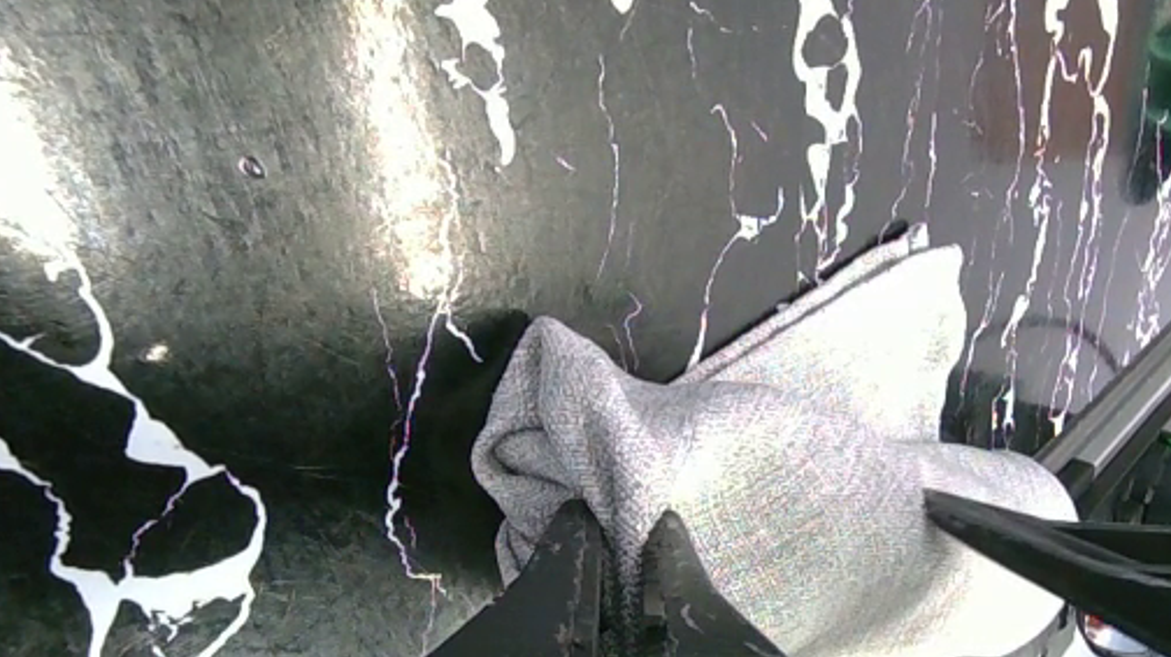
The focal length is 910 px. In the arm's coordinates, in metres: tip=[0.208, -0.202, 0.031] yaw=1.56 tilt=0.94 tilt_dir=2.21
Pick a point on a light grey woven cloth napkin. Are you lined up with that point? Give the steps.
Light grey woven cloth napkin: pixel (795, 453)
Going straight down, the gripper lands at: (533, 483)
Gap right in the image: about 0.031 m
Gap up in the image: about 0.006 m
Image right, in the arm's axes = (cos(yaw), sin(yaw)) = (cos(1.56), sin(1.56)) = (0.011, 1.000)
Image up, in the arm's axes = (-sin(yaw), cos(yaw)) = (-1.000, 0.011)
Move = gap right * image right + gap up * image up = 0.031 * (0.011, 1.000) + 0.006 * (-1.000, 0.011) = (-0.006, 0.031) m
Target = tip + move = (0.208, -0.202) + (-0.006, 0.031) = (0.202, -0.171) m
Length of the move = sqrt((-0.006)^2 + 0.031^2) = 0.032 m
Lined up (within 0.02 m)? 0.032 >= 0.02, so no
